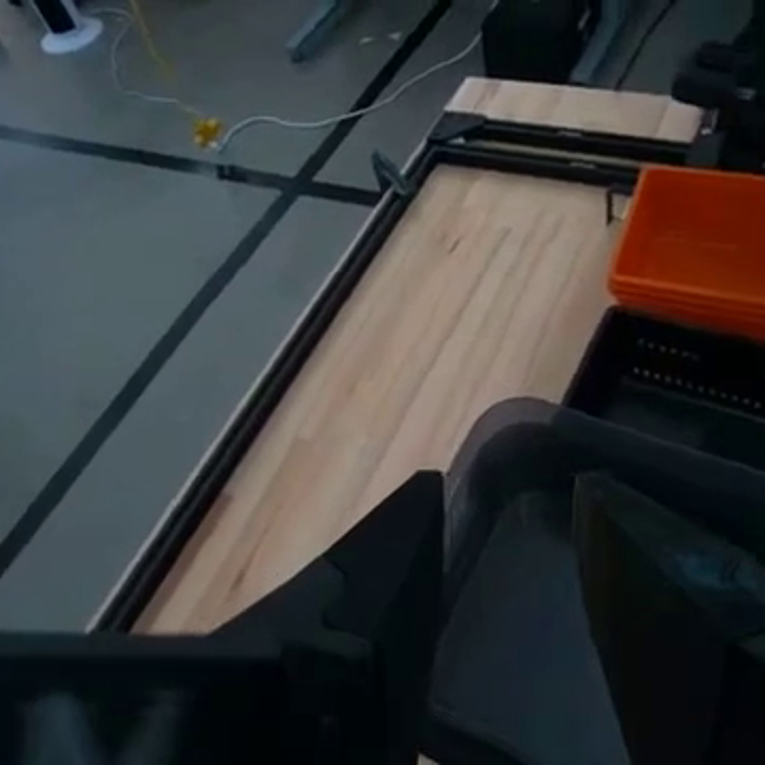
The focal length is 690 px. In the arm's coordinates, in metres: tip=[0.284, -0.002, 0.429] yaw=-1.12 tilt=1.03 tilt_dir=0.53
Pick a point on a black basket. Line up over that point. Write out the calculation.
Black basket: at (732, 396)
Spot straight below the gripper: below the image
Gap right in the image ≈ 0.127 m
Gap up in the image ≈ 0.208 m
Image right, in the arm's axes = (cos(yaw), sin(yaw)) = (cos(-1.12), sin(-1.12)) = (0.436, -0.900)
Image up, in the arm's axes = (-sin(yaw), cos(yaw)) = (0.900, 0.436)
Move = gap right * image right + gap up * image up = 0.127 * (0.436, -0.900) + 0.208 * (0.900, 0.436) = (0.243, -0.024) m
Goal = tip + move = (0.284, -0.002) + (0.243, -0.024) = (0.527, -0.026) m
Distance to move = sqrt(0.243^2 + (-0.024)^2) = 0.244 m
Lined up to begin with (within 0.02 m)? 0.244 >= 0.02, so no
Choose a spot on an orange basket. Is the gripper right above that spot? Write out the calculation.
Orange basket: at (708, 268)
Spot straight below the gripper: below the image
Gap right in the image ≈ 0.139 m
Gap up in the image ≈ 0.321 m
Image right, in the arm's axes = (cos(yaw), sin(yaw)) = (cos(-1.12), sin(-1.12)) = (0.436, -0.900)
Image up, in the arm's axes = (-sin(yaw), cos(yaw)) = (0.900, 0.436)
Move = gap right * image right + gap up * image up = 0.139 * (0.436, -0.900) + 0.321 * (0.900, 0.436) = (0.350, 0.015) m
Goal = tip + move = (0.284, -0.002) + (0.350, 0.015) = (0.634, 0.013) m
Distance to move = sqrt(0.350^2 + 0.015^2) = 0.350 m
Lined up (within 0.02 m)? 0.350 >= 0.02, so no
